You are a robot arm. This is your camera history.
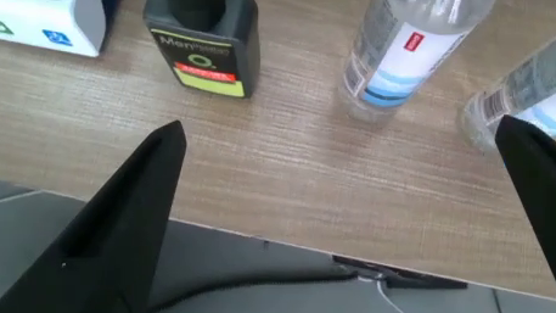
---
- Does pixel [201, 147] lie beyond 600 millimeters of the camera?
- No.
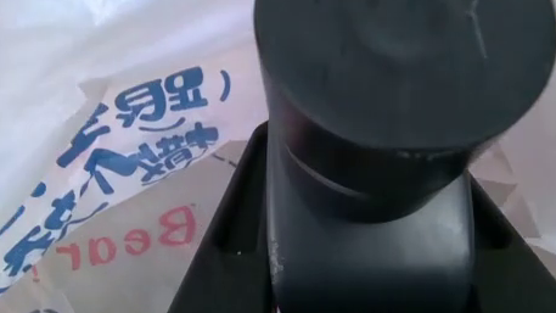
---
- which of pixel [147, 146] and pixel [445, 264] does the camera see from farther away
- Pixel [147, 146].
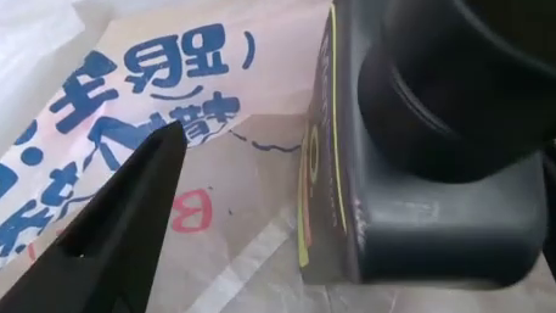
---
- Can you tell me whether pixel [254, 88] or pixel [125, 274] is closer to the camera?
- Pixel [125, 274].
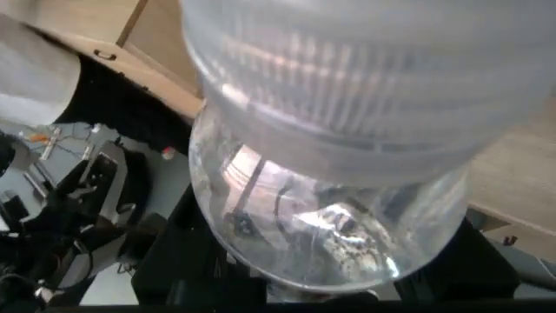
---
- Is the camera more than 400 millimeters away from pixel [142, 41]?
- Yes.
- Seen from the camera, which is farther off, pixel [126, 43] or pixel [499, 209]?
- Pixel [126, 43].
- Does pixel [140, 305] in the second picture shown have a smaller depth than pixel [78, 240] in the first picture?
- No.
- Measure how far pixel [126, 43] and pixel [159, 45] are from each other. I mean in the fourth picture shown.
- 84 millimeters.
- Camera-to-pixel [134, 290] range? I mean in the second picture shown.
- 164 millimeters.
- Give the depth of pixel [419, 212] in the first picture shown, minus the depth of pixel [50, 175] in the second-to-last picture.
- 196 millimeters.
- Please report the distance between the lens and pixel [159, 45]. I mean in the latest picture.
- 720 millimeters.
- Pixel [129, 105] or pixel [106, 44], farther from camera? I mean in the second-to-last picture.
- Pixel [129, 105].
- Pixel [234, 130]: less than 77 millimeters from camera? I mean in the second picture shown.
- No.
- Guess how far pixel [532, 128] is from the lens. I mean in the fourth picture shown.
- 469 millimeters.
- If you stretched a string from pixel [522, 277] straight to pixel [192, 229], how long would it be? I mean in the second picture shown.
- 129 millimeters.
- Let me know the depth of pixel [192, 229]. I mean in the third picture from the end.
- 172 millimeters.
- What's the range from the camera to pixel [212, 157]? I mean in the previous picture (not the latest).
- 156 millimeters.
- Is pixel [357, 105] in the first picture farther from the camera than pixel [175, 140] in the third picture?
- Yes.
